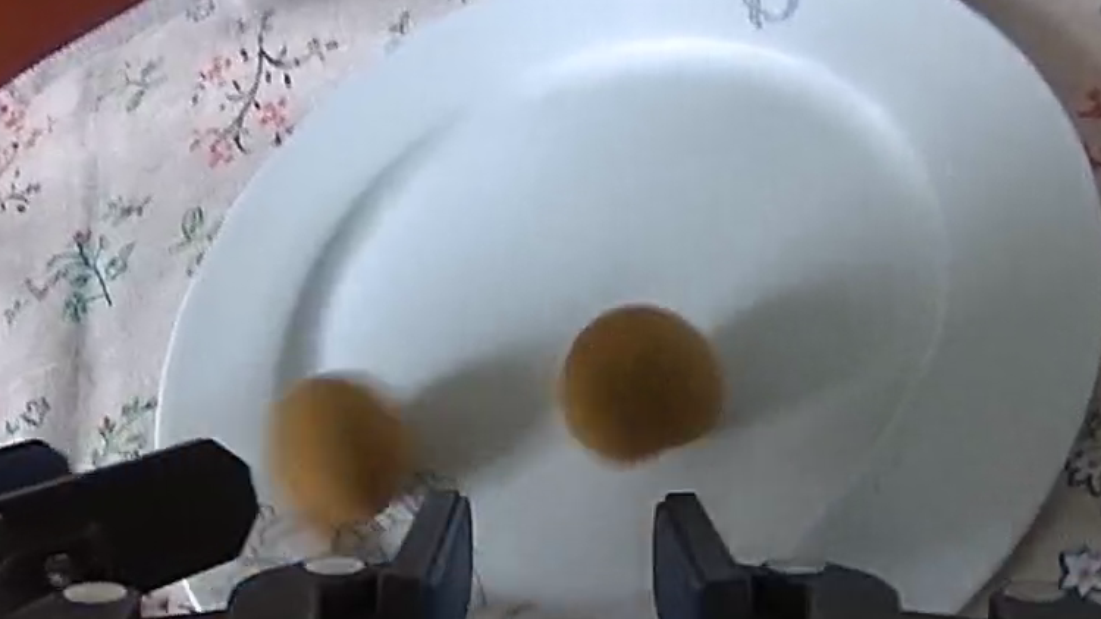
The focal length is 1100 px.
Prompt: Project the centers of the sharp fruit at (640, 382) and the blurred fruit at (338, 449) onto the image's horizontal axis. Which end of the resulting interval, left or right, comes from the sharp fruit at (640, 382)?
Response: right

Prompt: To correct an aim that landed on the sharp fruit at (640, 382) when the blurred fruit at (338, 449) was the target, which way in the image should it move, right or left?
Response: left

